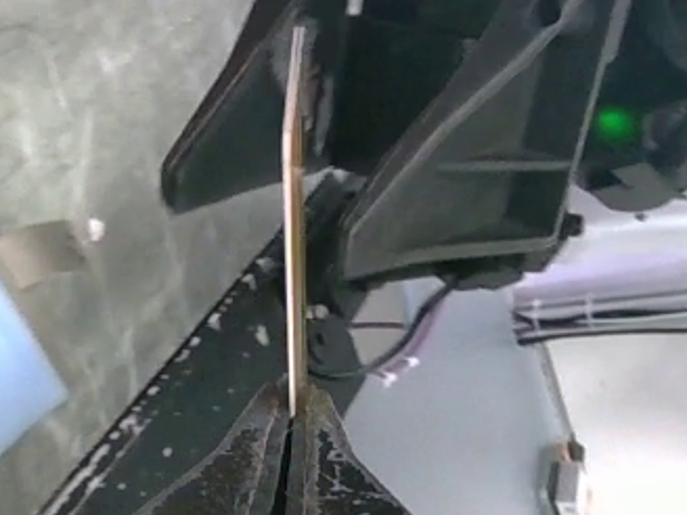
1. Distance of the spot at pixel (489, 426) from the lens (cm)? Number only.
76.3
2. Distance of the spot at pixel (522, 298) from the lens (cm)? Number only.
86.4
3. Distance of the spot at pixel (153, 285) from the lens (cm)? Number only.
39.5
4. Distance of the spot at pixel (28, 296) from the lens (cm)? Number only.
33.0
